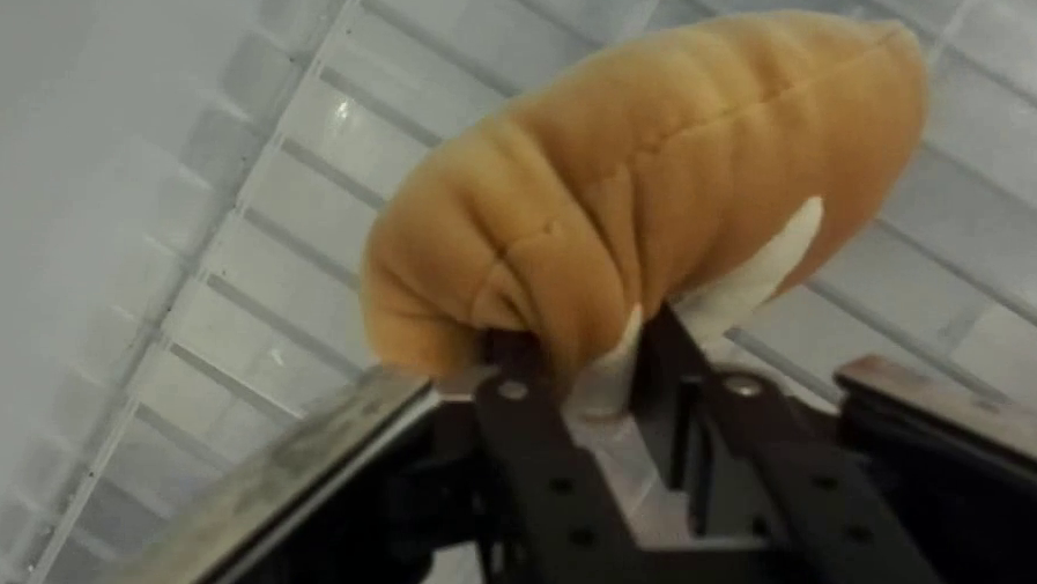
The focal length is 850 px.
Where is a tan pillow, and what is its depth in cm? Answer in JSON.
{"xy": [609, 193], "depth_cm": 14.1}
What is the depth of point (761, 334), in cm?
20.2
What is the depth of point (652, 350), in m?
0.140
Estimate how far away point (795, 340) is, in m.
0.201
